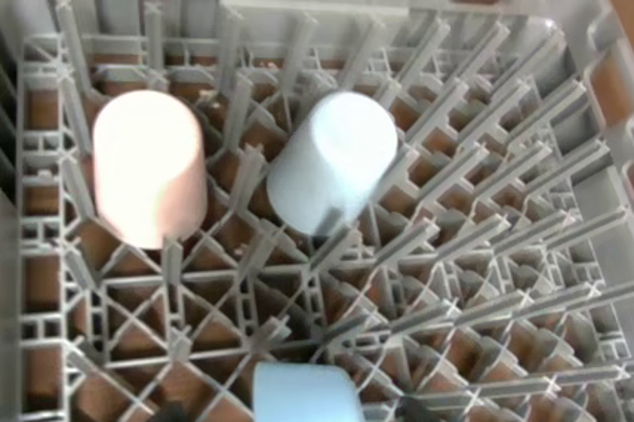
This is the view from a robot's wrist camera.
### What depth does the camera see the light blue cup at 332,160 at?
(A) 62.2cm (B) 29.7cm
(B) 29.7cm

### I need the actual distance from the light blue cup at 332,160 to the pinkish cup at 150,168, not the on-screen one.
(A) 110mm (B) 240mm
(A) 110mm

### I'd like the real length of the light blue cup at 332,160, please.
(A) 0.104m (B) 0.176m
(A) 0.104m

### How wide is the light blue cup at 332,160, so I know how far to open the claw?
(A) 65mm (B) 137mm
(A) 65mm

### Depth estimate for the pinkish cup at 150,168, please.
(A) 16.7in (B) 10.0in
(B) 10.0in

